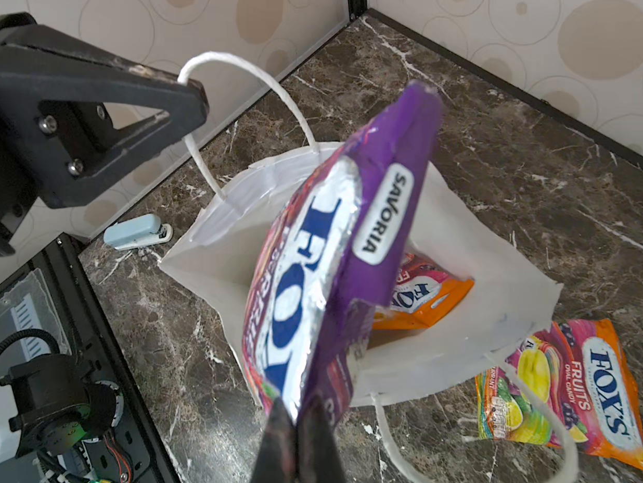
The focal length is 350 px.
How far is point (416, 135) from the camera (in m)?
0.085
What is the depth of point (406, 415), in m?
0.409
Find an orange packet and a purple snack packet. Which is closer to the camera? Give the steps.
Orange packet: at (428, 291), depth ≈ 34.3 cm
Purple snack packet: at (331, 254), depth ≈ 8.2 cm
Depths: 8.2 < 34.3
Closer: purple snack packet
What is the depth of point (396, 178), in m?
0.083
